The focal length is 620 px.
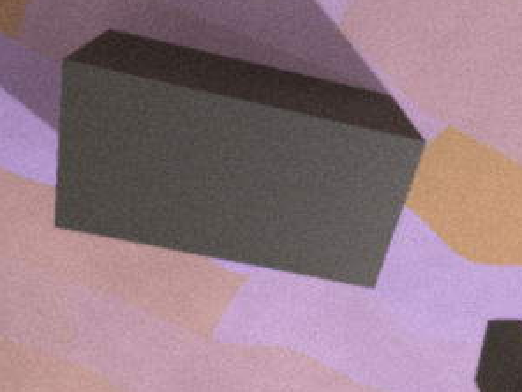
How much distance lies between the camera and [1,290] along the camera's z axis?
26.6 centimetres

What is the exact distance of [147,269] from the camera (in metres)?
0.261

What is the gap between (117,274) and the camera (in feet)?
0.861

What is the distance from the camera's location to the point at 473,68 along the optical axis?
0.229 m

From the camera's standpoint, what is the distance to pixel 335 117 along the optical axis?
0.183 metres

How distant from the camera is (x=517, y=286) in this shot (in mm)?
263

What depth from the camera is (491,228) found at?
0.829 ft

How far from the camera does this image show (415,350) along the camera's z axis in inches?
10.87

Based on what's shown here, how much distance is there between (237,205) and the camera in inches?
7.41
